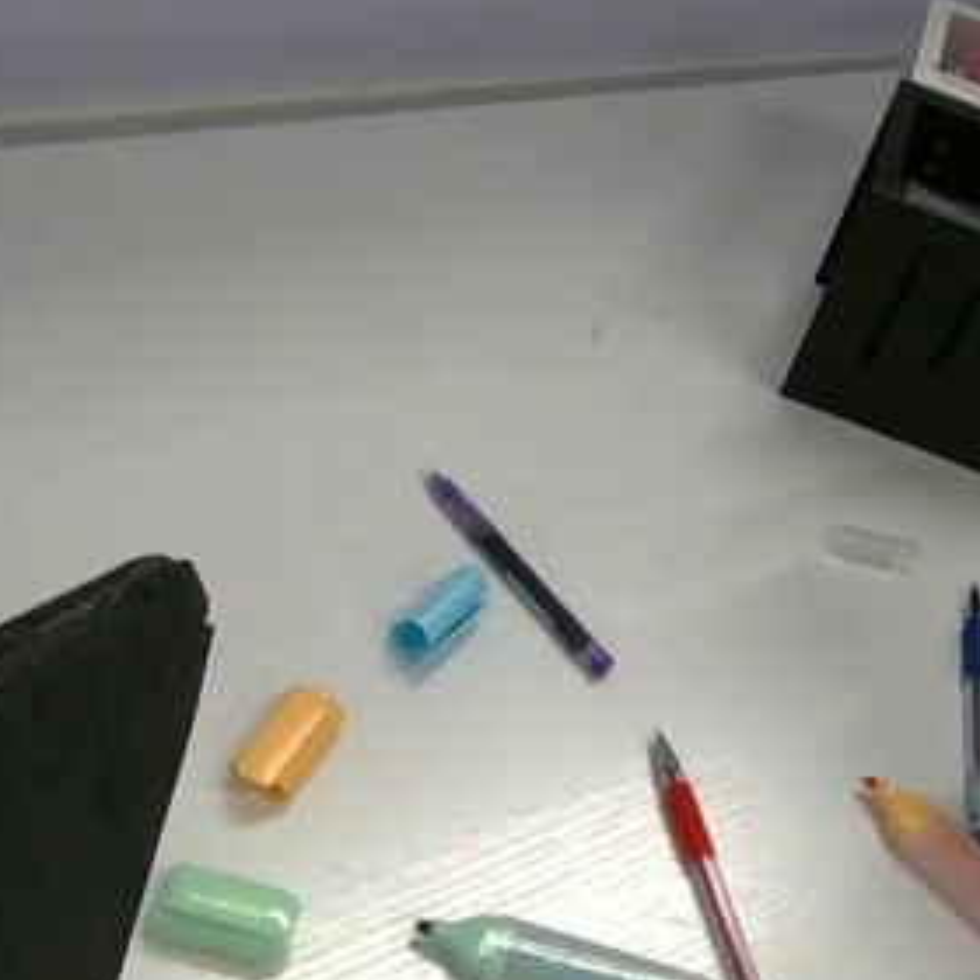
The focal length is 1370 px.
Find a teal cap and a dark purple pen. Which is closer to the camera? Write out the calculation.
Teal cap: pixel (222, 918), depth ≈ 41.8 cm
Dark purple pen: pixel (442, 484), depth ≈ 57.4 cm
Compare the depths: 41.8 < 57.4
Closer to the camera: teal cap
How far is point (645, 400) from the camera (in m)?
0.647
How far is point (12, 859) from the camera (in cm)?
10.8
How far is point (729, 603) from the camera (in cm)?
57.7
